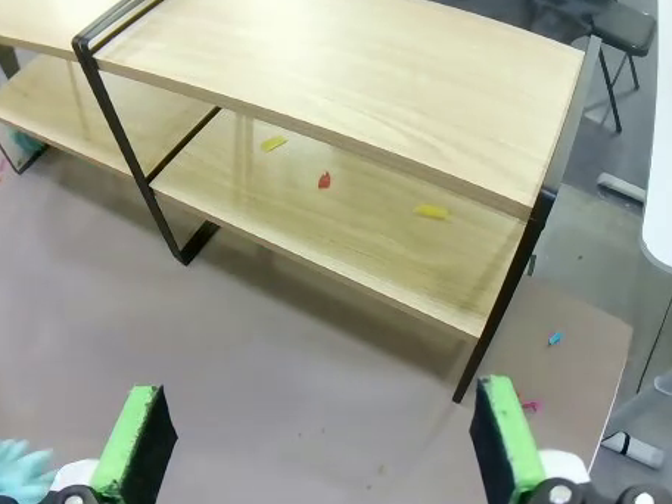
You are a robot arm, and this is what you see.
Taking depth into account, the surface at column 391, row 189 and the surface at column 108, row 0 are 13.5 in apart.
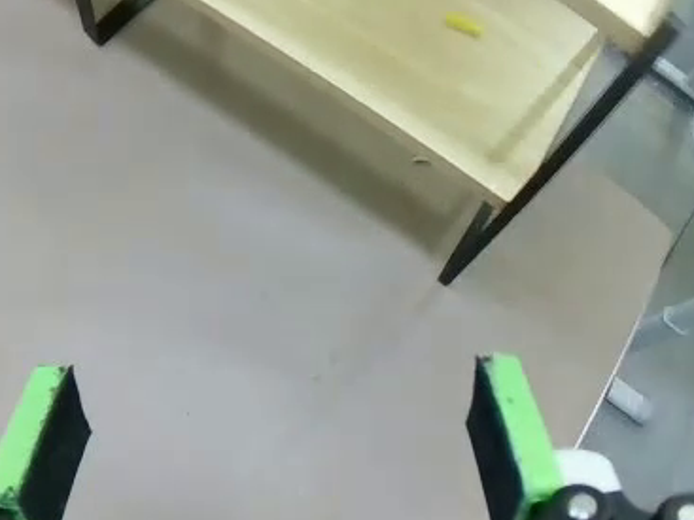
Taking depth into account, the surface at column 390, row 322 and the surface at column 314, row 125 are 6.9 in apart.
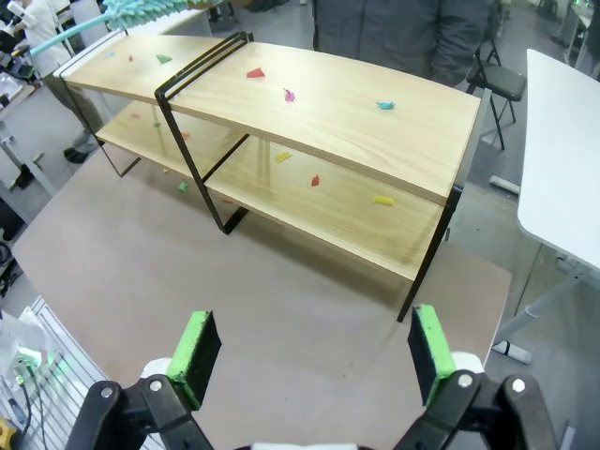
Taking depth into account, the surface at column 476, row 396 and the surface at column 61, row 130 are 111.6 in apart.
